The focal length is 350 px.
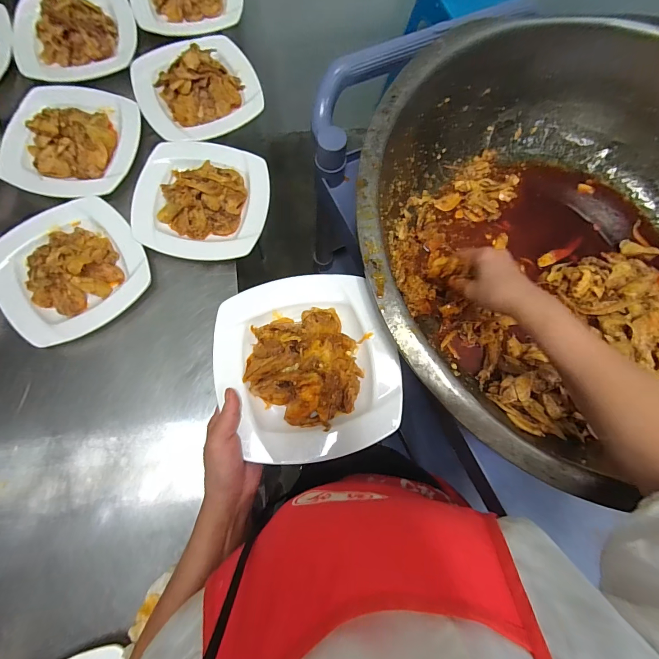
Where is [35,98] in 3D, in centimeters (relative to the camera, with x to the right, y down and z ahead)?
(-44.9, -35.2, 53.3)

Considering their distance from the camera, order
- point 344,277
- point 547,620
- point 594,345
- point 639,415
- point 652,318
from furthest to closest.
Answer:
point 652,318 > point 344,277 > point 594,345 > point 639,415 > point 547,620

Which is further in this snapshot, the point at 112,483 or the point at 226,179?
the point at 226,179

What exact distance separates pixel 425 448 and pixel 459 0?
1026 mm

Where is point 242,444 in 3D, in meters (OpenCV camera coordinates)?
(-0.094, 0.124, 0.377)

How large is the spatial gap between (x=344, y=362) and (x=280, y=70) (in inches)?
47.26

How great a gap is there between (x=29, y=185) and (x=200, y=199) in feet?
0.855

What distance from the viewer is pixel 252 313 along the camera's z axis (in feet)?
1.351

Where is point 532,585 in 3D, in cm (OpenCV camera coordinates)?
(11.8, 14.9, 20.3)

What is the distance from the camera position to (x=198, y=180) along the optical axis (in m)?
0.510

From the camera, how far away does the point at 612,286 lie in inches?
19.83

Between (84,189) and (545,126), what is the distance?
0.735 metres

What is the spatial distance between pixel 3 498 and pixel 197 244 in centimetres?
42.7

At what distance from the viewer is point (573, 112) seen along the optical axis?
21.58 inches

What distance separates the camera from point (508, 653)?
171 mm

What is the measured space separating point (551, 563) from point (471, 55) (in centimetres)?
56.0

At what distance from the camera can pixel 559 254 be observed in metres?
0.551

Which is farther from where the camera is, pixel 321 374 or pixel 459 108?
pixel 459 108

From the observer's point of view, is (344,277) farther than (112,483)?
No

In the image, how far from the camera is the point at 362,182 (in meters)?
0.392

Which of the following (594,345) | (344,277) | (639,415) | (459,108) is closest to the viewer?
(639,415)

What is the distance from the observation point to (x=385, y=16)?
43.17 inches

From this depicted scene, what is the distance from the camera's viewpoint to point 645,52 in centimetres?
47.9
